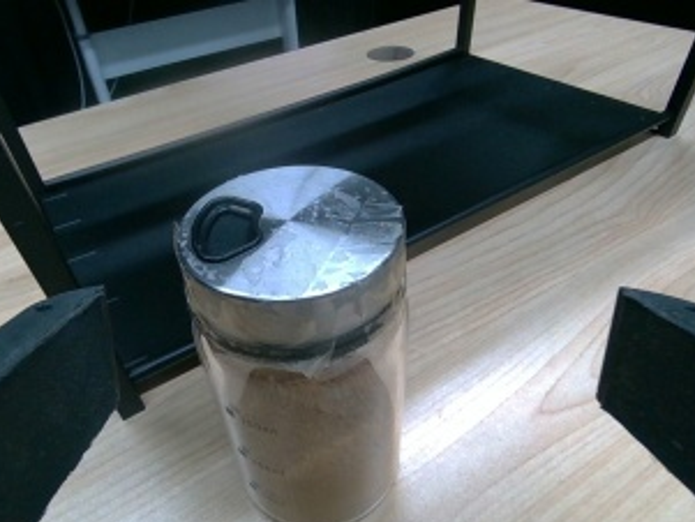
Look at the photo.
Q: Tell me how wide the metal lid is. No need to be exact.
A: 5 cm
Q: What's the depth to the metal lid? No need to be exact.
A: 11 cm
